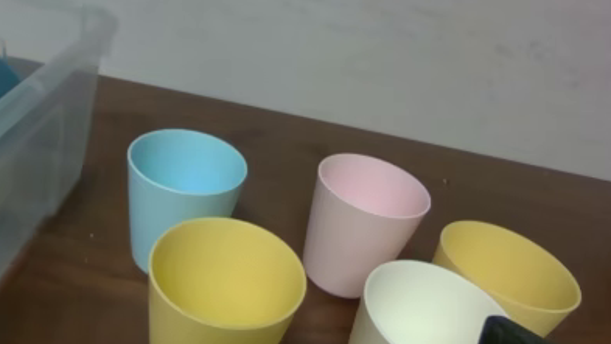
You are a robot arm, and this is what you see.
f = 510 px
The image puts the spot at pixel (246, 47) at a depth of 0.573 m.
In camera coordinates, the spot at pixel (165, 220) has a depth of 0.292 m.
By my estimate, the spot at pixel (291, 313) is 0.222 m from the camera.
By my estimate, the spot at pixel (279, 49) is 0.576 m from the camera.
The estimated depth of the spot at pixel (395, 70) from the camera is 0.599 m.
